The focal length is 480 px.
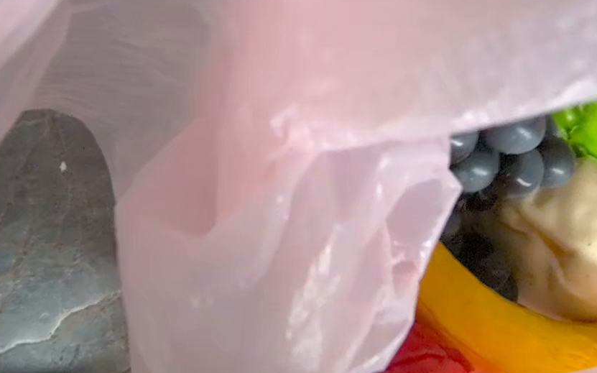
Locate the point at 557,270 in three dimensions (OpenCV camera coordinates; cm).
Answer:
(9.5, 2.7, 18.7)

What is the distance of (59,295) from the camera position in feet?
0.461

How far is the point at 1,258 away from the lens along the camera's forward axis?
0.131 meters

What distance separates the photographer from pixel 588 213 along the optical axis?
18.4cm

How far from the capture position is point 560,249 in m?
0.186

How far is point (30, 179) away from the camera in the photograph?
0.434 feet

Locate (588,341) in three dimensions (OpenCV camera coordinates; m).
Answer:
(0.089, 0.043, 0.161)

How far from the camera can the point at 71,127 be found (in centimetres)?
13.7

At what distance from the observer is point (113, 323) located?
15.0 cm

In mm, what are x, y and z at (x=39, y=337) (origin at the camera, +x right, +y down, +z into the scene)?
(-73, 38, 139)

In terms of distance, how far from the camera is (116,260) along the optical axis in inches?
5.84

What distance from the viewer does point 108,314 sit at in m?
0.149
